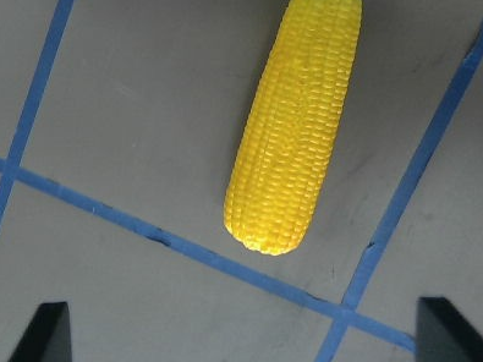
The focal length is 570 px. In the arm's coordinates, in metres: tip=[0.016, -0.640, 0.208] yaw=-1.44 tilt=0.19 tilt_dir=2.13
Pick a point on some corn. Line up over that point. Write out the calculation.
Corn: pixel (284, 153)
Spot straight below the gripper: (266, 162)
Error right in the image: about 0.010 m
Error up in the image: about 0.006 m
Image right, in the arm's axes = (cos(yaw), sin(yaw)) = (cos(-1.44), sin(-1.44)) = (0.130, -0.991)
Image up, in the arm's axes = (-sin(yaw), cos(yaw)) = (0.991, 0.130)
Move = error right * image right + error up * image up = 0.010 * (0.130, -0.991) + 0.006 * (0.991, 0.130) = (0.007, -0.009) m
New position = tip + move = (0.016, -0.640) + (0.007, -0.009) = (0.023, -0.649) m
Distance to move = sqrt(0.007^2 + (-0.009)^2) = 0.011 m
Already lined up (within 0.02 m)? 0.011 < 0.02, so yes
